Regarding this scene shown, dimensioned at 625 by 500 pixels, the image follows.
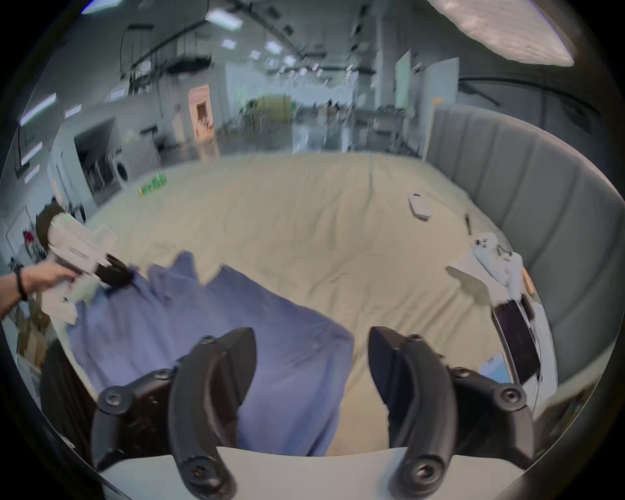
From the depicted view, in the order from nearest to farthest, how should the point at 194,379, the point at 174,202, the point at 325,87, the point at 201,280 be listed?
the point at 194,379 → the point at 201,280 → the point at 174,202 → the point at 325,87

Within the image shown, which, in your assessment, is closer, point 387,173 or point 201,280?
point 201,280

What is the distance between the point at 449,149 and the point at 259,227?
836mm

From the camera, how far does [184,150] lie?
458.2 cm

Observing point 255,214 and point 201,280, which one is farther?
point 255,214

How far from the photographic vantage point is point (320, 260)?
31.7 cm

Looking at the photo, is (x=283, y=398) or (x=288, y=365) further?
(x=288, y=365)

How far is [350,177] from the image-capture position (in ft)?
1.914

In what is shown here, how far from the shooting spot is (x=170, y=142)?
16.277 feet

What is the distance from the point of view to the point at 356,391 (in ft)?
0.545

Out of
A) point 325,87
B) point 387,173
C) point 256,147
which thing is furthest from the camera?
point 325,87

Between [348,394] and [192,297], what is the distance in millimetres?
268

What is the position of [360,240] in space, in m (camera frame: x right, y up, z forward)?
(0.092, 0.018, 0.351)

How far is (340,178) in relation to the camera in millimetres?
581

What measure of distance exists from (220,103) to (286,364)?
7.708 meters

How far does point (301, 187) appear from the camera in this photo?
529mm

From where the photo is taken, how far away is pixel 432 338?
203mm

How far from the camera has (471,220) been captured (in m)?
0.401

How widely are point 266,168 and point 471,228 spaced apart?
73.6 cm

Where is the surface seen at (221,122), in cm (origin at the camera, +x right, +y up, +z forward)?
(-328.9, 459.6, 506.7)

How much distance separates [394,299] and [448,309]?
98mm

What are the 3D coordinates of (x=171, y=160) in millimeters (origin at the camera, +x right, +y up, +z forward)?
(-4020, 2547, 3835)

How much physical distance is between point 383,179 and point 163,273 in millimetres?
678
